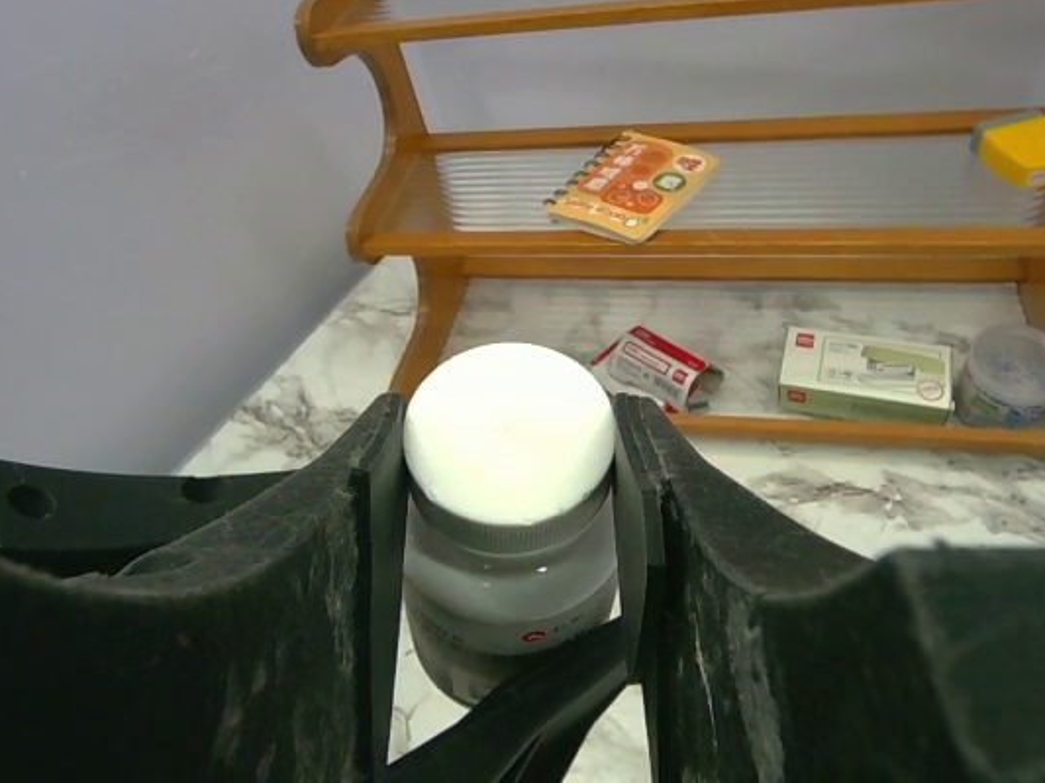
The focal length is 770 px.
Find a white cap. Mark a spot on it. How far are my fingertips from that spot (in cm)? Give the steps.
Where the fingertips would meet: pixel (515, 410), depth ~ 14.9 cm
White cap: pixel (510, 430), depth ~ 13.4 cm
Forward = object depth - fingertip depth = 13.4 - 14.9 = -1.5 cm
Right of the fingertips ~ 0.0 cm
Down from the fingertips ~ 0.2 cm
Straight-line distance = sqrt(forward**2 + right**2 + down**2) = sqrt((-1.5)**2 + 0.0**2 + 0.2**2) = 1.5 cm
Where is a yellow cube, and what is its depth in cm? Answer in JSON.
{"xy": [1028, 150], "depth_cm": 46.3}
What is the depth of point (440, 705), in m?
0.466
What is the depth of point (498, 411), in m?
0.137
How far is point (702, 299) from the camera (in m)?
0.663
